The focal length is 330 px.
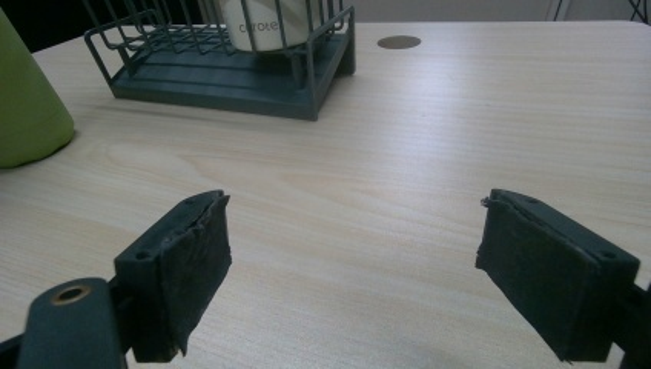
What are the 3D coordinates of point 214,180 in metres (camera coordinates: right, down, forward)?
(-0.075, -0.003, 0.228)

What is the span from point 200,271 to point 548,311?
0.260 feet

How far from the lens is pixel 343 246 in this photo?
6.89 inches

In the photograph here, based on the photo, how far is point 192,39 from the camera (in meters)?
0.358

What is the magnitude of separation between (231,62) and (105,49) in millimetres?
301

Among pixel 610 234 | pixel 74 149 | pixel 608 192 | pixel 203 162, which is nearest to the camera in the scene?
pixel 610 234

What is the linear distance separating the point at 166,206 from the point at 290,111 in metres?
0.125

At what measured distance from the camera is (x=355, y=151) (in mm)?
240

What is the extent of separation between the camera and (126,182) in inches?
9.19

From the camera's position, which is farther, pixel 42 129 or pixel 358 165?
pixel 42 129

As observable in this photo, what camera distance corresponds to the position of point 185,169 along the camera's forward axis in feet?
0.787

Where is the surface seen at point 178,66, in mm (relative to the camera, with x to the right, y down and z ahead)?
(-148, -121, 338)

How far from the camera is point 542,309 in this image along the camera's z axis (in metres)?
0.075

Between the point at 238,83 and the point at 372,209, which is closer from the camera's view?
the point at 372,209

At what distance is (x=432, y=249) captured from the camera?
170 mm

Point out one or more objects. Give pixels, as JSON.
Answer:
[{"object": "wire rack", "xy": [231, 69]}]

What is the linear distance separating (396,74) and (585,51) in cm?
20.5

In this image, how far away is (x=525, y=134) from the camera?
24.1 centimetres
